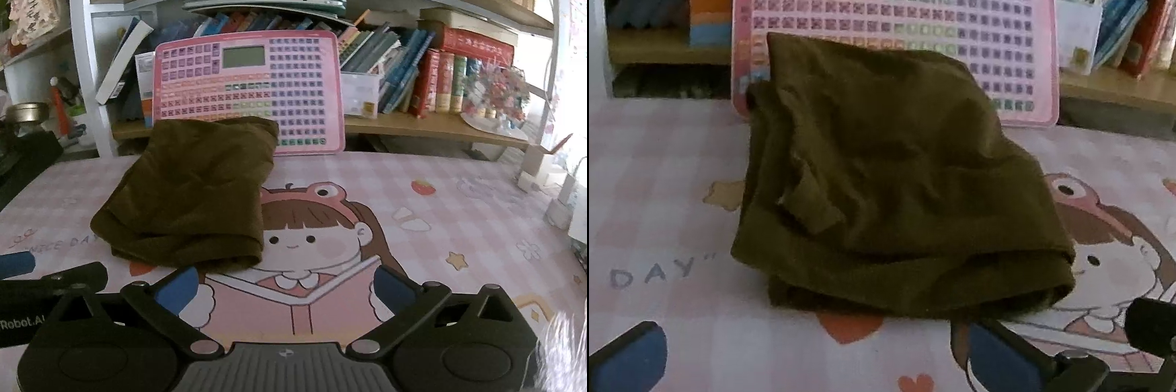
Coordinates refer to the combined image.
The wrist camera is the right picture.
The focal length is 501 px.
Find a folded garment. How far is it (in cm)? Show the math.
Position in the image: (900, 185)
Edges: (747, 167), (1052, 194)
Size in pixels = sqrt((1052 - 747)**2 + (194 - 167)**2) = 306 px
Physical size ~ 16.8 cm
Distance = focal length * physical size / size in pixels = 501 * 16.8 / 306 = 27.5 cm
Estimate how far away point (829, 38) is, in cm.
40.4
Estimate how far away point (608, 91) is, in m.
0.444
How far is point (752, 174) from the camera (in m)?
0.264
